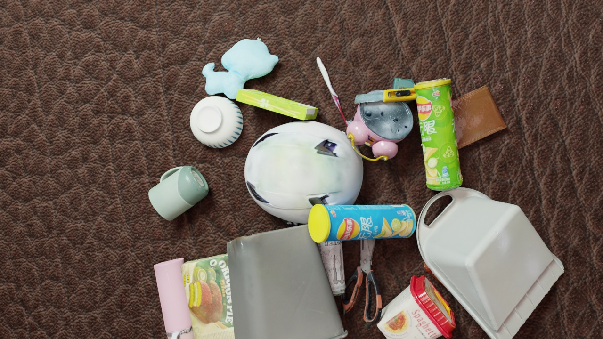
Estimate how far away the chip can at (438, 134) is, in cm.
86.5
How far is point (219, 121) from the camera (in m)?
0.915
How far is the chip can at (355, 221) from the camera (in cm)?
84.0
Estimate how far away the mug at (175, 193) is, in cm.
95.2
